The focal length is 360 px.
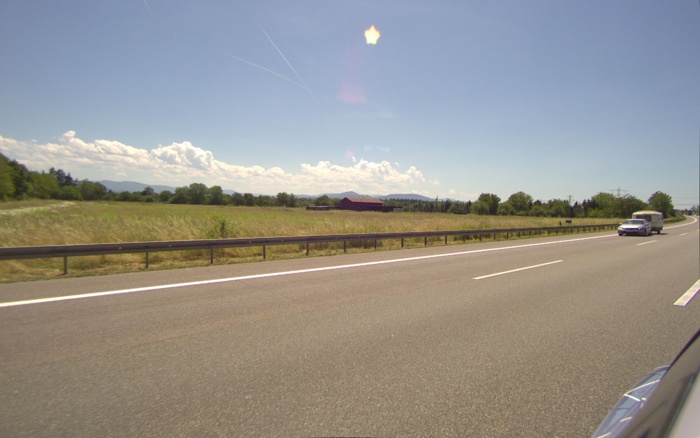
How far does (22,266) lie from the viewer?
1054 cm

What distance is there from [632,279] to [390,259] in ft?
22.7

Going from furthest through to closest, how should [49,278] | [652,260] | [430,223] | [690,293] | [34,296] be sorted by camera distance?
[430,223] → [652,260] → [49,278] → [690,293] → [34,296]

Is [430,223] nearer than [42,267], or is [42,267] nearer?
[42,267]

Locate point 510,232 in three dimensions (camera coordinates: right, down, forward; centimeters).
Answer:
(1220, 127, 2670)

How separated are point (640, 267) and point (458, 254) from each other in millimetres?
5677

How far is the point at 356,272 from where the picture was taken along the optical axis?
9.68 meters

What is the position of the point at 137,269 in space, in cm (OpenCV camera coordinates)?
(-582, 148, 1012)

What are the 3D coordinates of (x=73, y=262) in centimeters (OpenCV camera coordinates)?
(-858, 145, 1141)

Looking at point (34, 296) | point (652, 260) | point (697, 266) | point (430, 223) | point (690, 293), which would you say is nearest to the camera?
point (34, 296)

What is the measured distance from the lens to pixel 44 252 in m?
9.28

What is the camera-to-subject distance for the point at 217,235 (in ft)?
47.7

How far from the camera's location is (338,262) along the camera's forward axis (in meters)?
11.8

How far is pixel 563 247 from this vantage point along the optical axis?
1747 centimetres

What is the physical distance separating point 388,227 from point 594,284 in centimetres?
1324

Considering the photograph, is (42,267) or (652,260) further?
(652,260)

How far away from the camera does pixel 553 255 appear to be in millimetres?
13862

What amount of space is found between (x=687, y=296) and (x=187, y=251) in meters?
14.1

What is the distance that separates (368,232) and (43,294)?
11.9 meters

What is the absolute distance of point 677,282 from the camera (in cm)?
817

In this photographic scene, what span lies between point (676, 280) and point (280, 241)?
37.7ft

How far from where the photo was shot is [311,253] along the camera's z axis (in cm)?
1473
